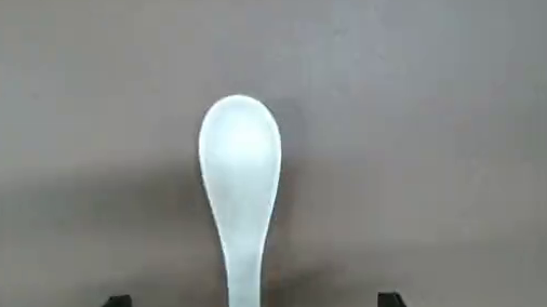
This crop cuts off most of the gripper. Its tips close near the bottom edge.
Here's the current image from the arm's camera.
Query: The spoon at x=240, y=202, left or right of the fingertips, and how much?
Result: 0.010 metres to the left
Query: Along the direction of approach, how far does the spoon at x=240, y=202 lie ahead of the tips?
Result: 0.035 metres
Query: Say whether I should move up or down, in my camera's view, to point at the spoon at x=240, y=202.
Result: Up
